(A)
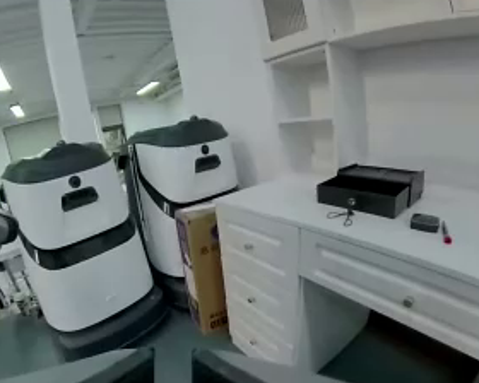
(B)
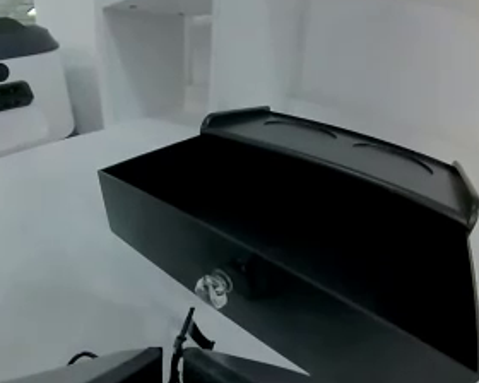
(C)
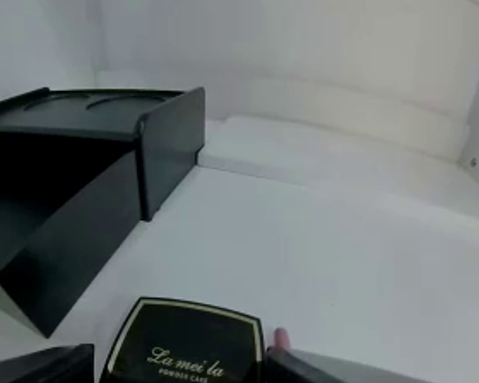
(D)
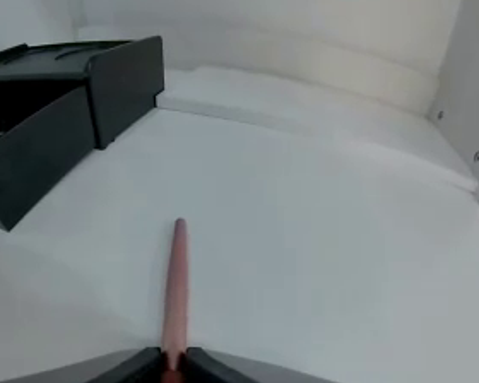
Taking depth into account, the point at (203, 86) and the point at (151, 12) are 0.2 m apart.
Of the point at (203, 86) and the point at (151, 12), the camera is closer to the point at (203, 86).
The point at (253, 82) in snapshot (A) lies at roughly 1.4 m from the camera.
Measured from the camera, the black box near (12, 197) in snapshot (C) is 0.2 m away.
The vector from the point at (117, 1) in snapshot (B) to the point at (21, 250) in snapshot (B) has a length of 0.4 m.
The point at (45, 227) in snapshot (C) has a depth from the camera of 0.1 m.
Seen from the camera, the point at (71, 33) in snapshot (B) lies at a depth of 0.8 m.
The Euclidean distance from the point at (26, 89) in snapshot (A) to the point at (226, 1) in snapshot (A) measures 4.4 m.
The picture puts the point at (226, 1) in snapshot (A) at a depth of 1.4 m.
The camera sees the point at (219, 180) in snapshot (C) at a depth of 0.3 m.
